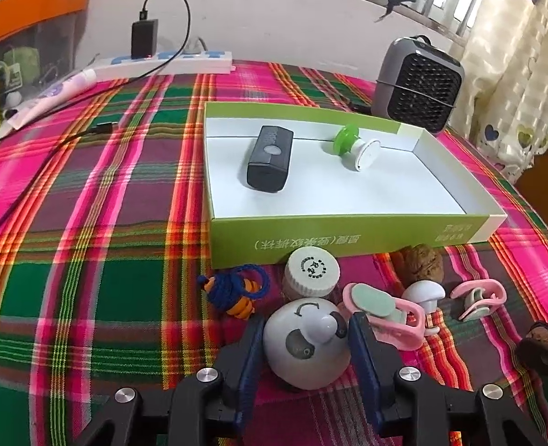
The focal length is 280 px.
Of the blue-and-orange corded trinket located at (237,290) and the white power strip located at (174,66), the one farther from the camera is the white power strip.
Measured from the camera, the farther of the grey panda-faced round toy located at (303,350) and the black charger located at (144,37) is the black charger.
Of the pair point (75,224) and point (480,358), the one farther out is point (75,224).
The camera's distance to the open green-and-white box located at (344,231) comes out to 0.145 m.
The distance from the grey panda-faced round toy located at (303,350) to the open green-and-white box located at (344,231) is 0.068 m.
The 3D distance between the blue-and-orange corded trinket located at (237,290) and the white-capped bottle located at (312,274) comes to 0.037 m.
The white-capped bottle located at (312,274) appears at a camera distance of 0.132 m.
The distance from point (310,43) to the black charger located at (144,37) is 0.363 m.
